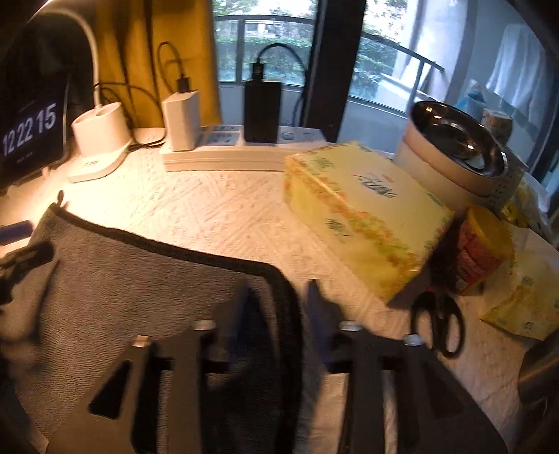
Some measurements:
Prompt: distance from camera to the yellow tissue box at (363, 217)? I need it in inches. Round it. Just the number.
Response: 5

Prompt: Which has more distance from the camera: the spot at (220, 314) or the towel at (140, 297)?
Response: towel at (140, 297)

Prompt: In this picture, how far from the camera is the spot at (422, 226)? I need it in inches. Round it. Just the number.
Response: 4

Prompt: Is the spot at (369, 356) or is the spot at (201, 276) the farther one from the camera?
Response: spot at (201, 276)

